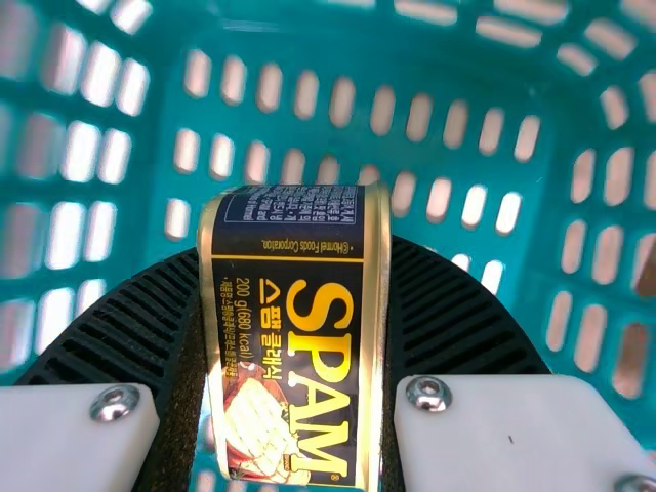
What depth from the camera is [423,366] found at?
8.1cm

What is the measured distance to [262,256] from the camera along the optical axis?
100mm

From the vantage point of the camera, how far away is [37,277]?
153mm

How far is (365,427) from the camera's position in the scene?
110 millimetres

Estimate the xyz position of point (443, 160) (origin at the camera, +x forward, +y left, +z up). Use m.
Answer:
(0.201, -0.058, 0.040)

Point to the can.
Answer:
[293, 358]

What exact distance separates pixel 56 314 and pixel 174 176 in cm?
8.3

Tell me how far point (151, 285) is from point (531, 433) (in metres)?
0.09

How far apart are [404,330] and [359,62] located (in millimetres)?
149

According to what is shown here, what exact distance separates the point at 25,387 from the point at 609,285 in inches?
7.59

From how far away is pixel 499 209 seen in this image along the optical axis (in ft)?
0.67

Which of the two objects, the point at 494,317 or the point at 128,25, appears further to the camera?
the point at 128,25

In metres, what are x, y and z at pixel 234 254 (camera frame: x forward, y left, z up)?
(0.101, 0.024, -0.004)

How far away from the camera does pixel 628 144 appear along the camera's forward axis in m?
0.16

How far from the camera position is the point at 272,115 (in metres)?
0.20

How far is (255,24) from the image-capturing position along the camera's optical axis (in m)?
0.19

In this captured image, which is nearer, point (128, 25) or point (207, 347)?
point (207, 347)

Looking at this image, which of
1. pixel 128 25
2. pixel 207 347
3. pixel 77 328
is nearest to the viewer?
pixel 77 328
